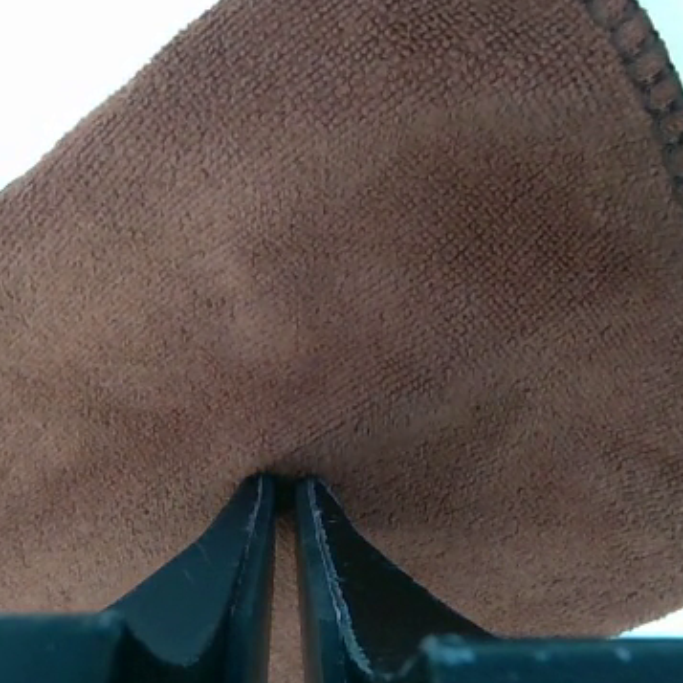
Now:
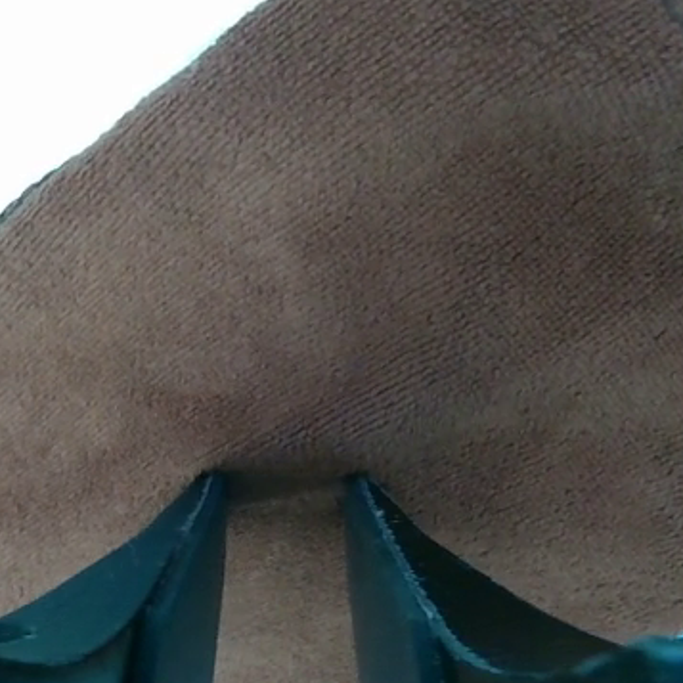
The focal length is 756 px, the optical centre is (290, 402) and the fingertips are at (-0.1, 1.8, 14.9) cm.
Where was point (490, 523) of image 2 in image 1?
[445, 523]
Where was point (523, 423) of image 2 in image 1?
[475, 422]
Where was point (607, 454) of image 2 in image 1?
[558, 451]
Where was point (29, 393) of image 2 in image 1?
out of view
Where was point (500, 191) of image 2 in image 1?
[438, 191]
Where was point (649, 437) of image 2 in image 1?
[598, 433]
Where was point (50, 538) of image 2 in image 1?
[13, 561]
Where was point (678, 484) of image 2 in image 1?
[627, 480]
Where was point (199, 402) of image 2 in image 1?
[158, 418]
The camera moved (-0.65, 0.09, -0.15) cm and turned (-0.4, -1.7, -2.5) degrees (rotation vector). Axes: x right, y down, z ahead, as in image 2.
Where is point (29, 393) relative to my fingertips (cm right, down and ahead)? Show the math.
Same point in image 1: out of view, so can't triangulate
Depth by eye: about 14.7 cm
Right of the camera = (x - centre x) * depth / focal length = (29 - 290) * 14.7 / 756 = -5.1 cm
Down from the camera = (y - centre y) * depth / focal length = (393 - 402) * 14.7 / 756 = -0.2 cm
Offset = (right, down, depth) - fingertips = (-5.1, -0.2, 14.7) - (-0.1, 1.8, 14.9) = (-5.0, -2.0, -0.2) cm
Would closing now pinch that exact spot? maybe
